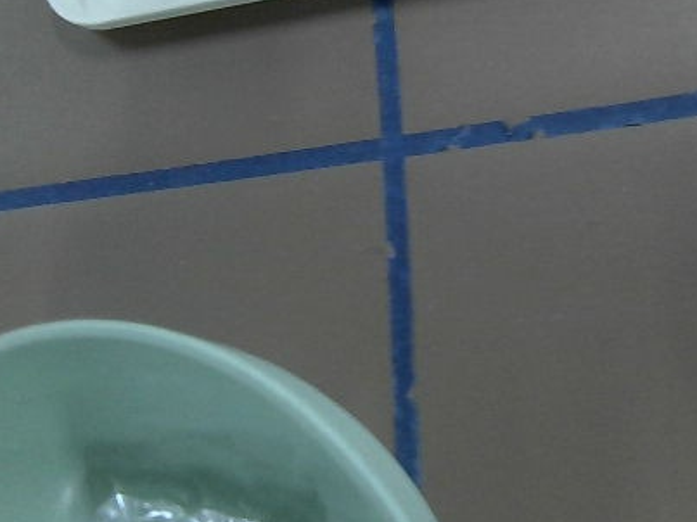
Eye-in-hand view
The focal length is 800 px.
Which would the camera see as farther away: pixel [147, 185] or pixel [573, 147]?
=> Pixel [147, 185]
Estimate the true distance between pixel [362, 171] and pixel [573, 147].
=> 90 mm
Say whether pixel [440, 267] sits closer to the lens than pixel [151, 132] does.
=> Yes
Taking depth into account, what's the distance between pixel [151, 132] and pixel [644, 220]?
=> 225 mm
